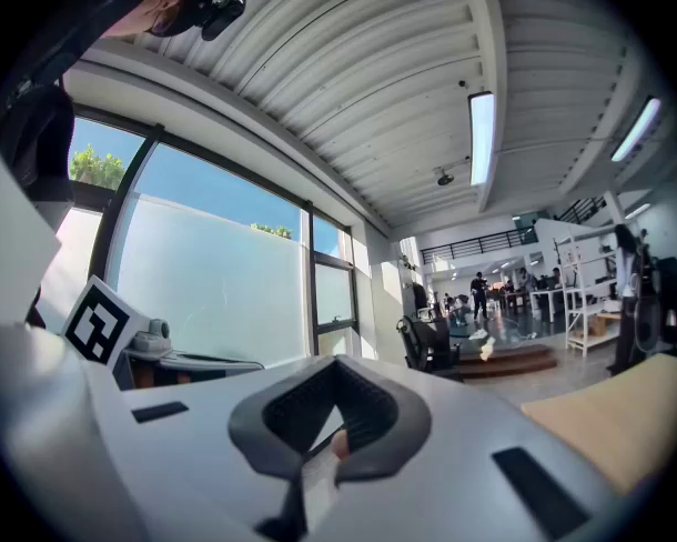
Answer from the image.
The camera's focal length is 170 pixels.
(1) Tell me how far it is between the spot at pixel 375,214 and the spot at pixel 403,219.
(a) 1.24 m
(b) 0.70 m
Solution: (b)
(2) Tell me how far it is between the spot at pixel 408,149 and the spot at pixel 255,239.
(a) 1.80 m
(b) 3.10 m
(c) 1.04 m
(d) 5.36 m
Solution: (a)
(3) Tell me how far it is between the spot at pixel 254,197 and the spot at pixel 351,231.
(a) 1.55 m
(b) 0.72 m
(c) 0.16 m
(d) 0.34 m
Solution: (a)
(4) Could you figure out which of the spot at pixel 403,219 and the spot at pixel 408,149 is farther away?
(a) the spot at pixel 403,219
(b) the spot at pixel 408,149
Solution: (a)
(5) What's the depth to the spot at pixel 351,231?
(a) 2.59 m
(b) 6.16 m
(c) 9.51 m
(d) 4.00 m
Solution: (a)
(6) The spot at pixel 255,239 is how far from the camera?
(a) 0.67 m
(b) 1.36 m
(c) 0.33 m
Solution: (b)
